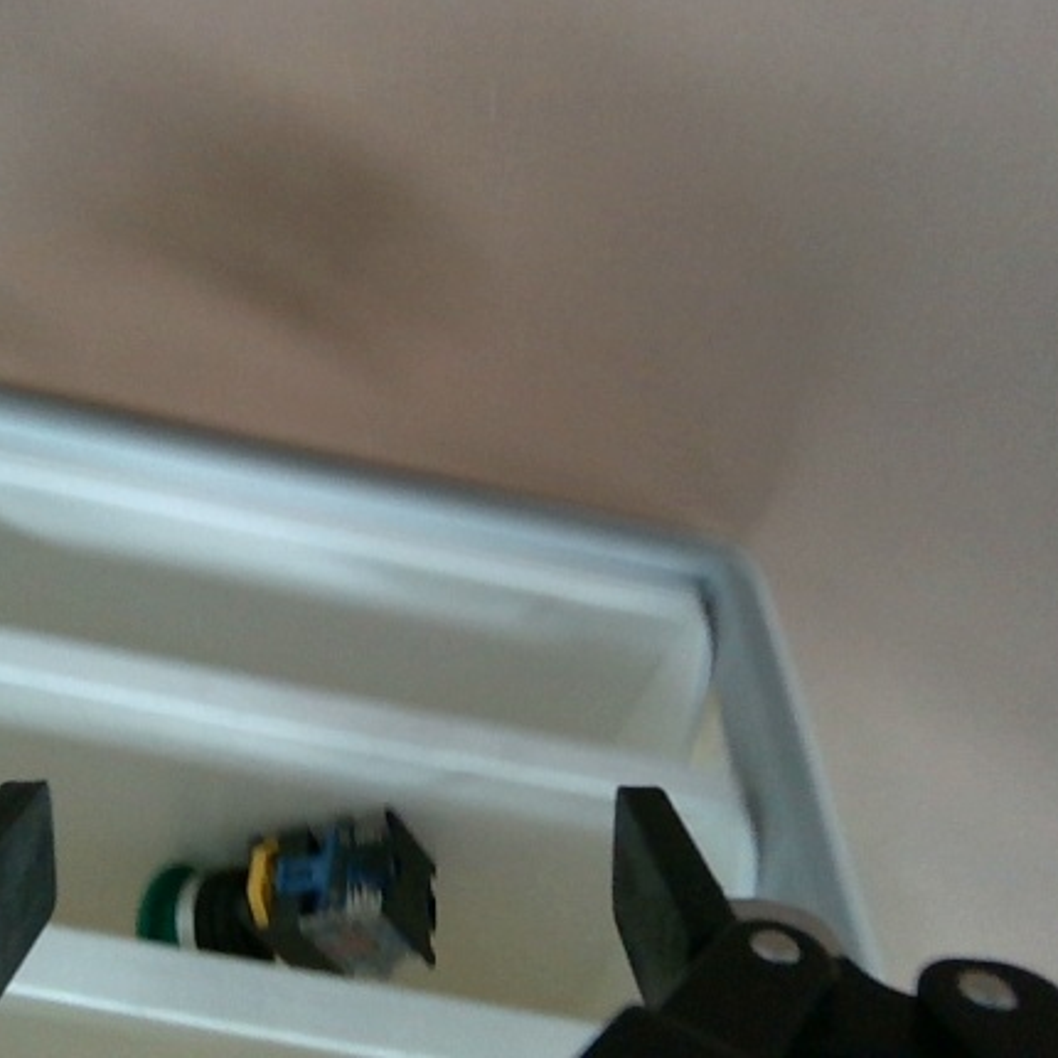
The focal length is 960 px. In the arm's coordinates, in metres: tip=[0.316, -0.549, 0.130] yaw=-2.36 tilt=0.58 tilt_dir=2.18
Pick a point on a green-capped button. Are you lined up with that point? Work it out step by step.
Green-capped button: pixel (301, 901)
Where the gripper would land: (407, 396)
Offset right in the picture ~ -0.019 m
Offset up in the picture ~ -0.093 m
Picture right, in the arm's axes = (cos(yaw), sin(yaw)) = (cos(-2.36), sin(-2.36)) = (-0.710, -0.704)
Picture up, in the arm's axes = (-sin(yaw), cos(yaw)) = (0.704, -0.710)
Move = offset right * picture right + offset up * picture up = -0.019 * (-0.710, -0.704) + (-0.093) * (0.704, -0.710) = (-0.052, 0.079) m
Target = tip + move = (0.316, -0.549) + (-0.052, 0.079) = (0.264, -0.470) m
Distance to move = sqrt((-0.052)**2 + 0.079**2) = 0.095 m
Lined up (within 0.02 m)? 0.095 >= 0.02, so no
